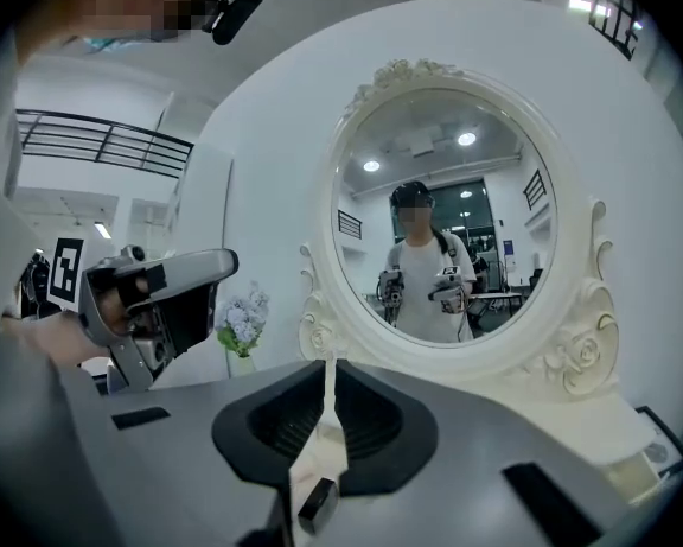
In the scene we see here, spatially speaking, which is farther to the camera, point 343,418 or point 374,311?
point 374,311

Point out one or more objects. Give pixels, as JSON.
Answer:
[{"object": "black tube", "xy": [317, 503]}]

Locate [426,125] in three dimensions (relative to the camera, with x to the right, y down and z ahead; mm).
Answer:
(200, -345, 326)

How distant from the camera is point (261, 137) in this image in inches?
27.92

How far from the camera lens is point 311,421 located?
0.083 m

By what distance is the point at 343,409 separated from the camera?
89mm

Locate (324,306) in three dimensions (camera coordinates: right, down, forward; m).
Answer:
(-0.040, 0.078, 0.412)

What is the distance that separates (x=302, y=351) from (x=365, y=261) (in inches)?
11.31

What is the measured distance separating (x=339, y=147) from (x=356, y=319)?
1.410 ft

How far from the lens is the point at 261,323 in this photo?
420 millimetres

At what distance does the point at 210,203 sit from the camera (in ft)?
2.676

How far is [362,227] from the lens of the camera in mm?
425

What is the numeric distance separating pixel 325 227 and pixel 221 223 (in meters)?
0.788

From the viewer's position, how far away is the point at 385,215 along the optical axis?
0.398 metres

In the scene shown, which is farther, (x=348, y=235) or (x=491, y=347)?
(x=348, y=235)

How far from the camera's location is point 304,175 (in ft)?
1.653

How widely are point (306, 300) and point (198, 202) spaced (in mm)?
863

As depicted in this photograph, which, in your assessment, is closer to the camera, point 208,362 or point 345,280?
point 345,280
